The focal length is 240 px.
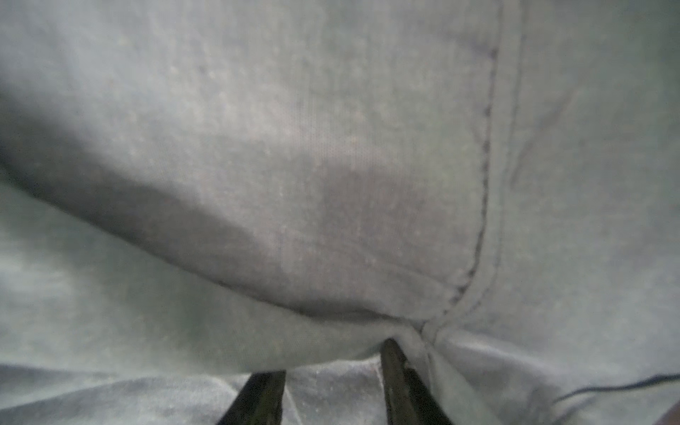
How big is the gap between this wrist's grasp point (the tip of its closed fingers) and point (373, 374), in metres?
0.028

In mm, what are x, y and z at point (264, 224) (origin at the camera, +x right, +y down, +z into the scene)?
(-22, 3, 78)

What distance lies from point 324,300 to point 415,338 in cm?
4.0

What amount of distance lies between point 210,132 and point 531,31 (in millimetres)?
86

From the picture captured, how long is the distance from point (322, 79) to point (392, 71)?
19mm

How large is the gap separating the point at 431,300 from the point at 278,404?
0.212ft

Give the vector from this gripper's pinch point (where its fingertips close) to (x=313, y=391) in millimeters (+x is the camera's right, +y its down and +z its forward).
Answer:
(-7, 24, 13)

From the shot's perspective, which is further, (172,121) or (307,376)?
(307,376)

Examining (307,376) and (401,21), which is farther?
(307,376)

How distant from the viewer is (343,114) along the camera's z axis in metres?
0.067

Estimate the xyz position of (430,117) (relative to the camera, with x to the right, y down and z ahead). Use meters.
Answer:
(0.029, -0.026, 0.069)

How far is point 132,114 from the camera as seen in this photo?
0.197ft

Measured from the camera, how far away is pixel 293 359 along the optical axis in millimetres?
88

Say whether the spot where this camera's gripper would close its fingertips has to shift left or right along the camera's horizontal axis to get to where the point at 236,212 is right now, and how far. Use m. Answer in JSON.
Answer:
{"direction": "left", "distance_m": 0.029}

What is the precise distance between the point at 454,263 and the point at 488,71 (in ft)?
0.187

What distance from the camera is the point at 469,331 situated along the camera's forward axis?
96 mm

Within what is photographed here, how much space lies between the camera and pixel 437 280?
0.290ft

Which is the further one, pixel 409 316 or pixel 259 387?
pixel 409 316

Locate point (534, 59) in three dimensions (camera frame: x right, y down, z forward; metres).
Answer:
(0.054, -0.038, 0.064)

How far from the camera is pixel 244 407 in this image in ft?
0.206

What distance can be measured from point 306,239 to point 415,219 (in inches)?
1.47

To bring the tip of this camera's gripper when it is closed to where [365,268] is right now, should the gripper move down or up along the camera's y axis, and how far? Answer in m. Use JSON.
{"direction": "up", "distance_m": 0.032}

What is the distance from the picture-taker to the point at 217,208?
0.073 meters

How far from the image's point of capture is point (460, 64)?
0.065 metres

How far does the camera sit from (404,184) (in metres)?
0.075
